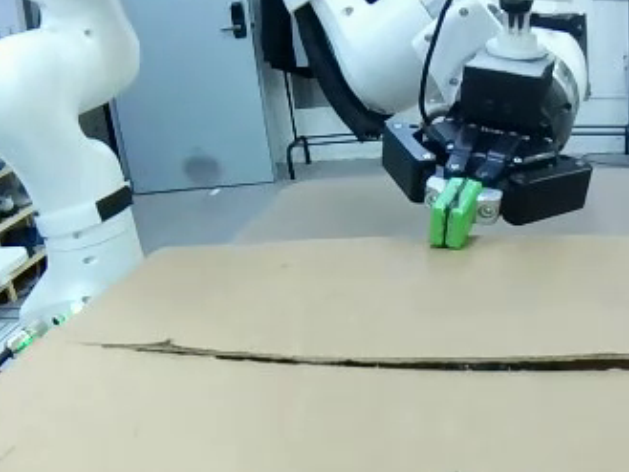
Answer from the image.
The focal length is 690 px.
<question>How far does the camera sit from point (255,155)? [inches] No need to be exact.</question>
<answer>Roughly 160 in</answer>
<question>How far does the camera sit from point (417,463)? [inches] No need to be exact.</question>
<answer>Roughly 7 in</answer>
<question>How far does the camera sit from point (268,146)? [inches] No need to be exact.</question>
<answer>Roughly 159 in</answer>
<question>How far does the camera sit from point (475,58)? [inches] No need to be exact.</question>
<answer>Roughly 16 in</answer>
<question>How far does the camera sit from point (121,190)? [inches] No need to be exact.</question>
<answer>Roughly 30 in</answer>
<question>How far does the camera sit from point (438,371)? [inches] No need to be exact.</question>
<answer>Roughly 9 in</answer>
